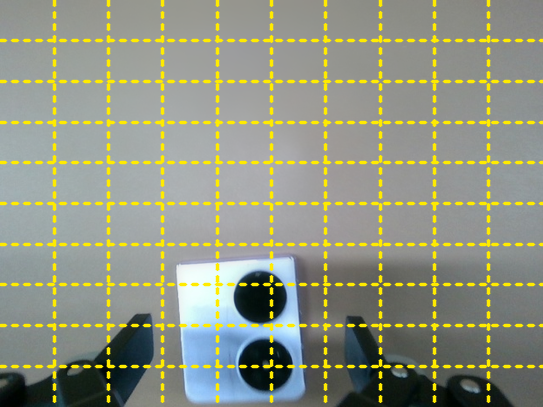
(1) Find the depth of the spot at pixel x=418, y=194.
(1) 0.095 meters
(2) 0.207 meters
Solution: 2
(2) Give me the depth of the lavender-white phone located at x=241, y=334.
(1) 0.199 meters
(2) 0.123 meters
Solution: 1
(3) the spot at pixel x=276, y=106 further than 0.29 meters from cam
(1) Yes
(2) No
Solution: 2
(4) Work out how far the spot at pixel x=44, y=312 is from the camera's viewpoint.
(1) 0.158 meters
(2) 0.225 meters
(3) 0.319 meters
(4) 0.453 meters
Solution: 2
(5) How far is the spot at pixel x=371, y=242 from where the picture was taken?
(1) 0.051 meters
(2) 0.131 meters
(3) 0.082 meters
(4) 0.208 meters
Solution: 4
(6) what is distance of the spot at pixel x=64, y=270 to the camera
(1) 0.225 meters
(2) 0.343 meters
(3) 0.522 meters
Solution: 1
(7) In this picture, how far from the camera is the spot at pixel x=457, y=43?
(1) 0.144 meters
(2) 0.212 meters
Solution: 2
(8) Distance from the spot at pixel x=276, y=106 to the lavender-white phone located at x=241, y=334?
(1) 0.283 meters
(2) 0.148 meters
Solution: 2
